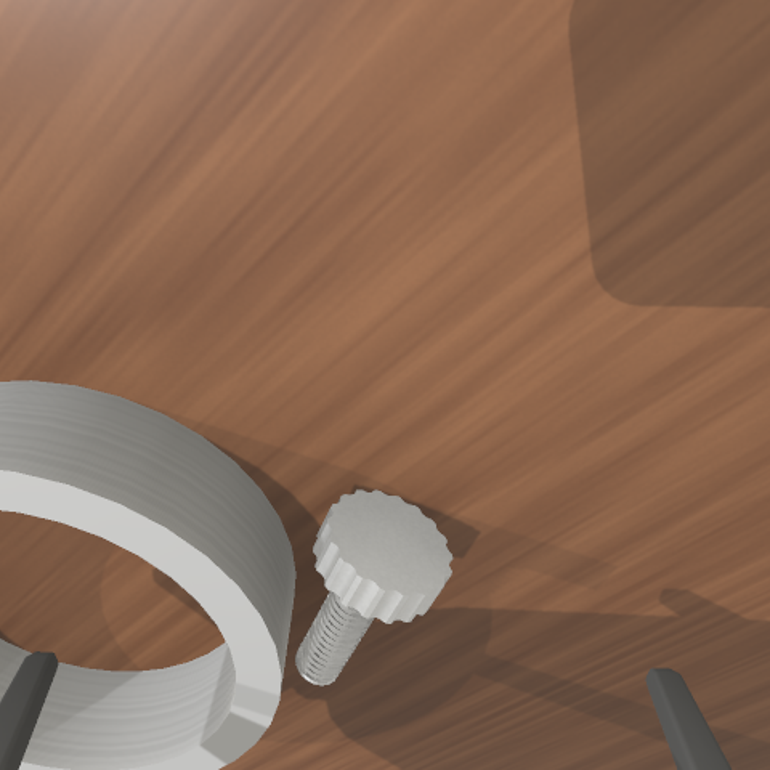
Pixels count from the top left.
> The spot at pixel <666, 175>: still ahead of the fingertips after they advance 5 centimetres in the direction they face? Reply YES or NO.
NO.
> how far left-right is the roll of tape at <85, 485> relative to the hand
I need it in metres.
Left: 0.041 metres.
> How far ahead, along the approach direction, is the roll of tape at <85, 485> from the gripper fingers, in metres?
0.006 metres.
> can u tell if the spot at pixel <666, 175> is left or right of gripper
Right.
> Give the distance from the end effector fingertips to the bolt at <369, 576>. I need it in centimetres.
1.9 centimetres.
